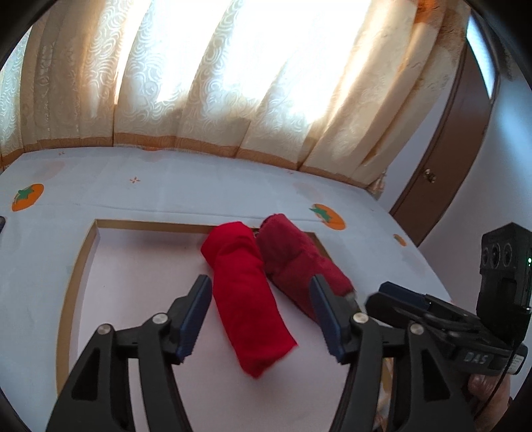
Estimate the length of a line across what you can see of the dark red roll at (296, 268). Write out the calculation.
Physical size ≈ 6.6 cm
Edges: (276, 287), (318, 248)
Size in pixels = √((318 - 276)² + (287 - 248)²) = 57 px
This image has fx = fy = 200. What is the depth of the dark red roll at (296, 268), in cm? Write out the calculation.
Depth = focal length × physical size / size in pixels = 200 × 6.6 / 57 = 23.2 cm
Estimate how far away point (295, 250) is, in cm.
22.2
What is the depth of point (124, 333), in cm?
6.2
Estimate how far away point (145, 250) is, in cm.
20.7
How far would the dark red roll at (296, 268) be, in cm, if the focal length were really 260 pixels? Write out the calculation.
Depth = focal length × physical size / size in pixels = 260 × 6.6 / 57 = 30.1 cm
